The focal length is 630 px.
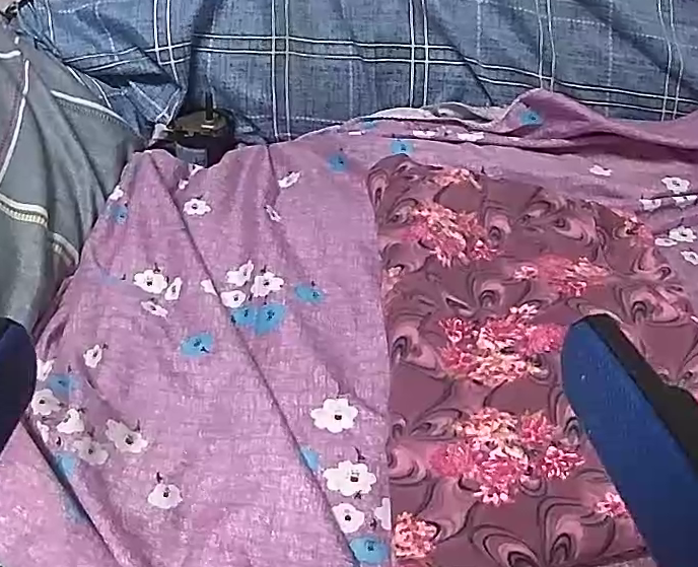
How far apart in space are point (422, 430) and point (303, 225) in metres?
0.241

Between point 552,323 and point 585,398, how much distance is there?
265mm

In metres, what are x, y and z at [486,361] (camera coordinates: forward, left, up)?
(0.356, -0.079, -0.047)

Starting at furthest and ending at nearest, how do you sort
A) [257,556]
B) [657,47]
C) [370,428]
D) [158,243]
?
[657,47]
[158,243]
[370,428]
[257,556]

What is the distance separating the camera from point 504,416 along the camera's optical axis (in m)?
0.324

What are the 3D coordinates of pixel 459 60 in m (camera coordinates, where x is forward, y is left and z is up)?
(0.595, -0.114, 0.221)

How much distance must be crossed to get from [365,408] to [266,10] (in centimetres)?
42.7

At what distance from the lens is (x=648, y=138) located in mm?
539

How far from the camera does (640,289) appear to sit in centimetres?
36.7

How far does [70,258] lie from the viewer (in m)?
0.473

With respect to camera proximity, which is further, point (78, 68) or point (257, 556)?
point (78, 68)

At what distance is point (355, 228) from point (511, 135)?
0.201m

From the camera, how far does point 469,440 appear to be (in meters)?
0.315

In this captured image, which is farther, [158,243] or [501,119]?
[501,119]

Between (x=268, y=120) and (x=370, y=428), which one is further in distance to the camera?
(x=268, y=120)

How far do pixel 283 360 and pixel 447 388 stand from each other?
11.1 cm

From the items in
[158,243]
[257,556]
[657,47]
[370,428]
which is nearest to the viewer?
[257,556]

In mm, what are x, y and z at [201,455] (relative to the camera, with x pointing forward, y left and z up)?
(350, 83, -104)

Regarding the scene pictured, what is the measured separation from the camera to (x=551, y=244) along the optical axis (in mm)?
425

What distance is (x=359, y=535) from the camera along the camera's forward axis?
317mm

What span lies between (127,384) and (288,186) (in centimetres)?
25.8

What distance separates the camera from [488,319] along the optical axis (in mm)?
379

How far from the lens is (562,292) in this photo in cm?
37.8
